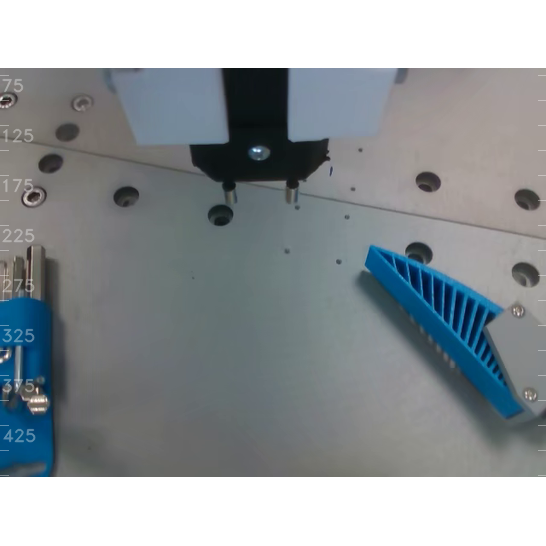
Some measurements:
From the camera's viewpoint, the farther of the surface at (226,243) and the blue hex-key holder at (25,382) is the surface at (226,243).
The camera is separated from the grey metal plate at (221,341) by 32.6 centimetres.
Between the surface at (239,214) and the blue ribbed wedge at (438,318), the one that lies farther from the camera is the surface at (239,214).
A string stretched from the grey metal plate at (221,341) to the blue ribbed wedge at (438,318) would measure 13.1 centimetres.
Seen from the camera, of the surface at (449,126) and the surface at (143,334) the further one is the surface at (449,126).
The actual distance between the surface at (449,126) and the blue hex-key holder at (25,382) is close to 34.0 centimetres.
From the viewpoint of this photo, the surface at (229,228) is 36.1 centimetres away.
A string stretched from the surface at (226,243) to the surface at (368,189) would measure 11.0 centimetres.
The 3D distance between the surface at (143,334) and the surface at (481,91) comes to 31.9 centimetres.
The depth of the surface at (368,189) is 37.4 centimetres.
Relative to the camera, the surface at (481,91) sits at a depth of 41.5 centimetres.
